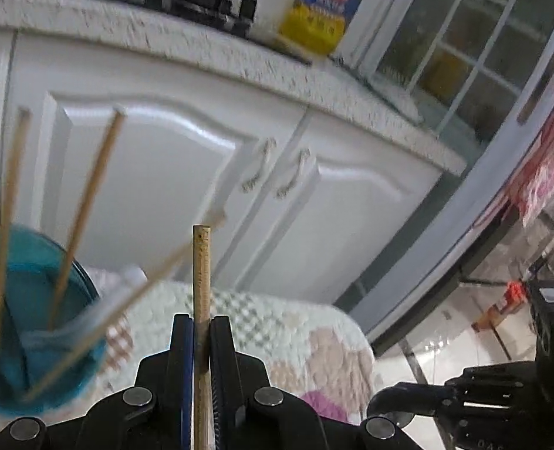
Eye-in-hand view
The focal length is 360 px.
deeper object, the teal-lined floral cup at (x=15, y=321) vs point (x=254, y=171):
Point (x=254, y=171).
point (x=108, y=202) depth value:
53.4 cm.
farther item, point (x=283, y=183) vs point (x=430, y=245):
Point (x=430, y=245).
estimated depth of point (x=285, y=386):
38.7 cm.
